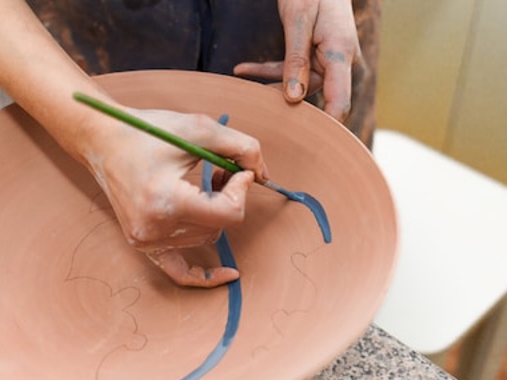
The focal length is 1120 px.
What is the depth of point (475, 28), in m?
1.55
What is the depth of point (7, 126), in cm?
87.3
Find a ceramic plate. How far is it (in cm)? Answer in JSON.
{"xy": [103, 303], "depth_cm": 84.1}
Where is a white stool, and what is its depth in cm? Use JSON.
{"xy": [459, 258], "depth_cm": 116.6}
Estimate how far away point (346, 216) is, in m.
0.80
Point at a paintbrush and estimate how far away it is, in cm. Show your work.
Position in the image: (210, 159)
Edge pixels: (76, 92), (330, 226)
Size in pixels = sqrt((330 - 76)**2 + (226 - 92)**2) = 287 px
Actual size ~ 20.9 cm
Depth = focal length * actual size / size in pixels = 1120 * 20.9 / 287 = 81.6 cm
